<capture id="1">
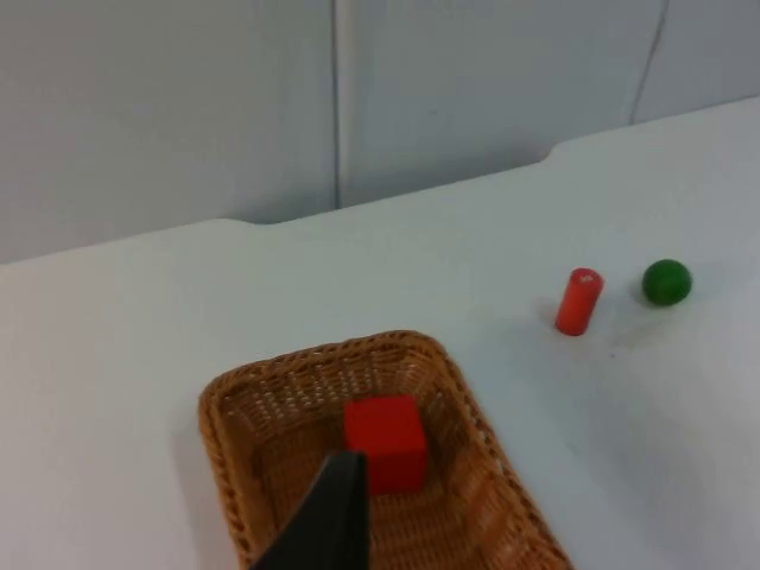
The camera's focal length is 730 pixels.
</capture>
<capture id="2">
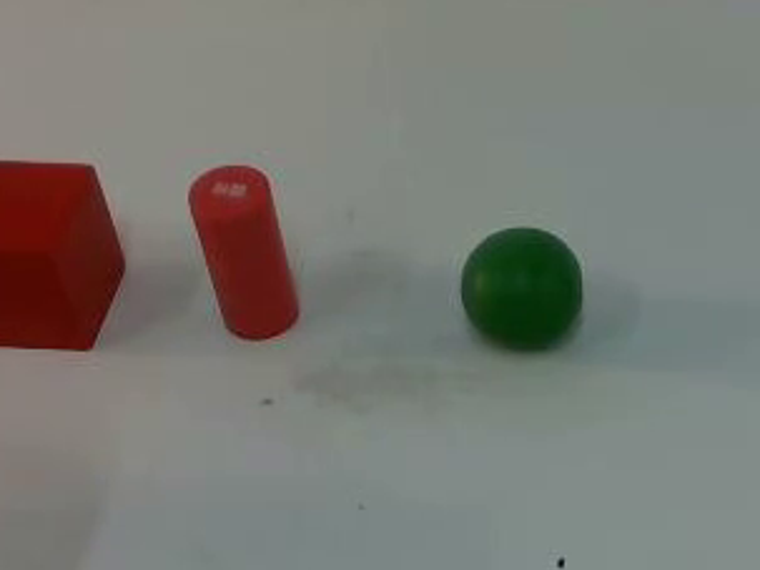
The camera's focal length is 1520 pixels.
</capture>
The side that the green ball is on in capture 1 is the right.
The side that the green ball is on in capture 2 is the right.
